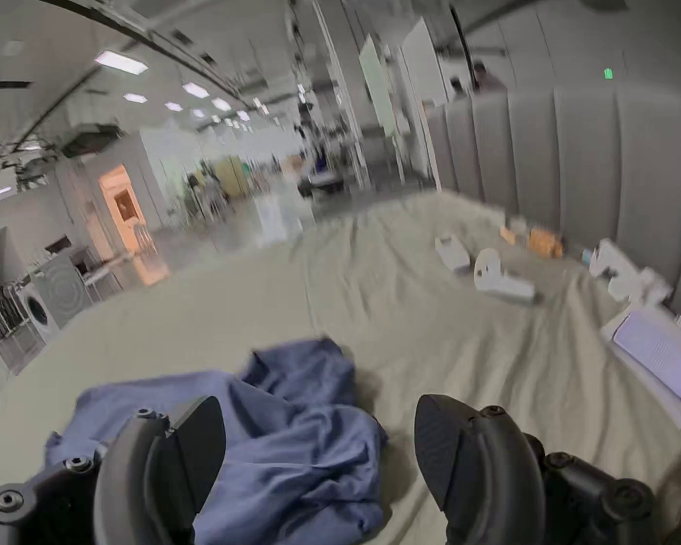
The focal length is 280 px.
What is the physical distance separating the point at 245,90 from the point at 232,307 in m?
7.862

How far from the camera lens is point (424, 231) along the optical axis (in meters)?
0.765

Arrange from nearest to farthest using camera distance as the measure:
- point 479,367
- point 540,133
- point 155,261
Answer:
1. point 479,367
2. point 540,133
3. point 155,261

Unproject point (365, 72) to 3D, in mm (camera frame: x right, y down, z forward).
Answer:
(472, -3295, 3781)

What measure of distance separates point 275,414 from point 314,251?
59.2 centimetres

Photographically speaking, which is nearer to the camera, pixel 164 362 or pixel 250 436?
pixel 250 436

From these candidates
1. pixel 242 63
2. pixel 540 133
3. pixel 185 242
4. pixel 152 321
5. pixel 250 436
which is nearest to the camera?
pixel 250 436

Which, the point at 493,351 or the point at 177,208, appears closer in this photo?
the point at 493,351

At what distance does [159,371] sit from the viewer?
468 mm

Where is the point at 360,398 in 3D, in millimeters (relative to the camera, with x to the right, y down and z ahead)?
(29, 167, 342)

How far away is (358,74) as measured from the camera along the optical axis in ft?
16.010

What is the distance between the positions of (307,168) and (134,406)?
4096 mm

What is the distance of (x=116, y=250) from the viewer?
5.829m

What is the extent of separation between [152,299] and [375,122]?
18.669 ft

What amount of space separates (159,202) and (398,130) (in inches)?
237.92

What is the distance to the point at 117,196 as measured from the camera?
5.554 meters

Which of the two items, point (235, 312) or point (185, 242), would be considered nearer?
point (235, 312)

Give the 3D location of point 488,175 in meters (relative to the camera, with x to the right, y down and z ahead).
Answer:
(0.451, -0.293, 0.732)

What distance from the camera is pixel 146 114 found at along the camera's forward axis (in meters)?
5.373

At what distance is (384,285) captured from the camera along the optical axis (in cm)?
57.0

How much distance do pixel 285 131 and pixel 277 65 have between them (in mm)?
1995

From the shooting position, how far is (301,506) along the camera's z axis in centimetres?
20.0

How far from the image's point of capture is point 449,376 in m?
0.333
